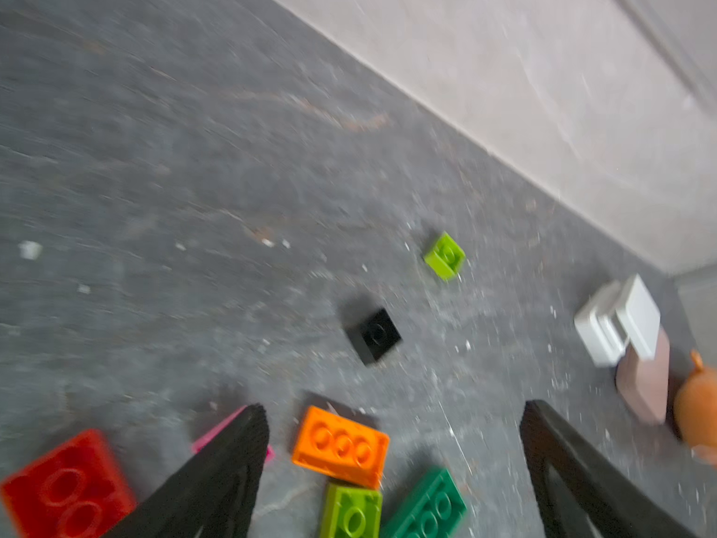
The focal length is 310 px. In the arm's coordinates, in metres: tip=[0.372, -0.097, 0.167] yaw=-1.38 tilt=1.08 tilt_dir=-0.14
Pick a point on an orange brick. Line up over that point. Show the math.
Orange brick: at (339, 449)
Where the gripper would land: (277, 432)
Gap right in the image ≈ 0.041 m
Gap up in the image ≈ -0.009 m
Image right, in the arm's axes = (cos(yaw), sin(yaw)) = (cos(-1.38), sin(-1.38)) = (0.190, -0.982)
Image up, in the arm's axes = (-sin(yaw), cos(yaw)) = (0.982, 0.190)
Move = gap right * image right + gap up * image up = 0.041 * (0.190, -0.982) + (-0.009) * (0.982, 0.190) = (-0.001, -0.042) m
Goal = tip + move = (0.372, -0.097) + (-0.001, -0.042) = (0.371, -0.139) m
Length of the move = sqrt((-0.001)^2 + (-0.042)^2) = 0.042 m
Lined up before moving (within 0.02 m)? 0.042 >= 0.02, so no
